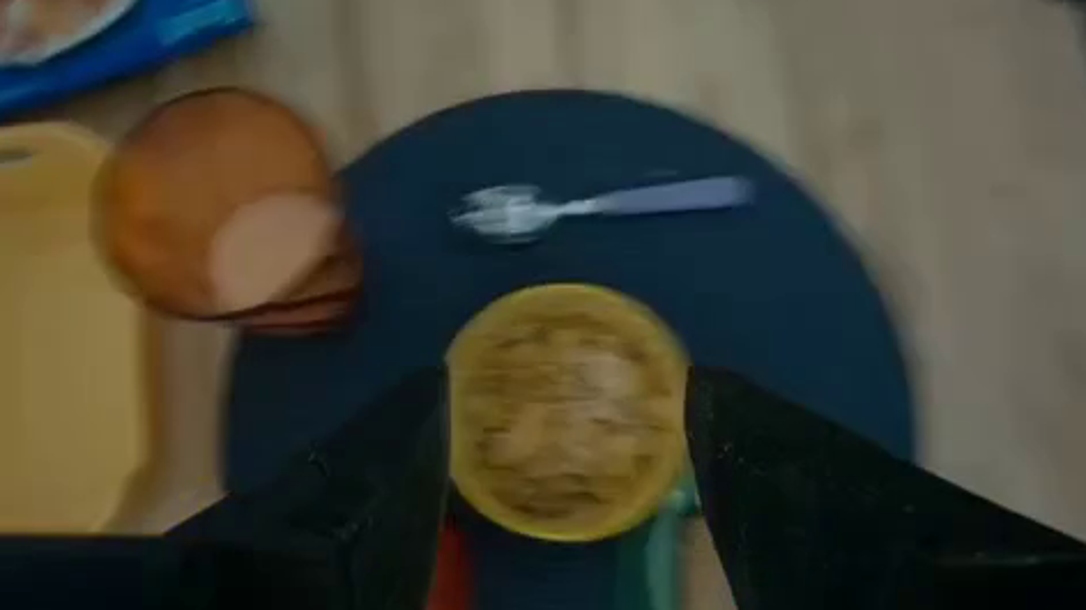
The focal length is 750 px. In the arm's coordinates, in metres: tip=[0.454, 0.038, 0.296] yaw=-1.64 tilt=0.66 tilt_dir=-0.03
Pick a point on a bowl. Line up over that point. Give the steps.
Bowl: pixel (562, 410)
Spot straight below the gripper: (557, 475)
Gap right in the picture ≈ 0.003 m
Gap up in the picture ≈ 0.030 m
Picture right, in the arm's axes = (cos(yaw), sin(yaw)) = (cos(-1.64), sin(-1.64)) = (-0.069, -0.998)
Picture up, in the arm's axes = (-sin(yaw), cos(yaw)) = (0.998, -0.069)
Move = gap right × picture right + gap up × picture up = 0.003 × (-0.069, -0.998) + 0.030 × (0.998, -0.069) = (0.030, -0.005) m
Target = tip + move = (0.454, 0.038) + (0.030, -0.005) = (0.484, 0.033) m
Length of the move = √(0.030² + (-0.005)²) = 0.030 m
Lined up before moving (within 0.02 m)? 0.030 ≥ 0.02, so no
